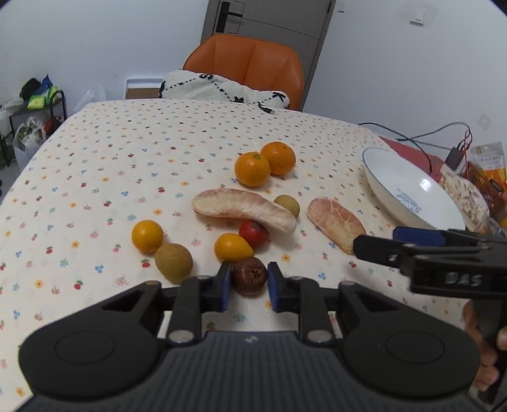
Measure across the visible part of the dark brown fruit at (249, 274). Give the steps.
Physical size ≈ 2.7 cm
Edge pixels: (249, 257), (249, 296)
Size in the image = 296 - 257 = 39 px
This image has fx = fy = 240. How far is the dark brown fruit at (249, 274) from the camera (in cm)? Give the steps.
Depth = focal length × physical size / size in the image = 240 × 2.7 / 39 = 16.6 cm
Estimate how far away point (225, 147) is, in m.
0.318
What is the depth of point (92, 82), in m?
1.214
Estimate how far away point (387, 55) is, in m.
0.920
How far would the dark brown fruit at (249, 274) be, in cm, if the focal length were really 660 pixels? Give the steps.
Depth = focal length × physical size / size in the image = 660 × 2.7 / 39 = 45.7 cm
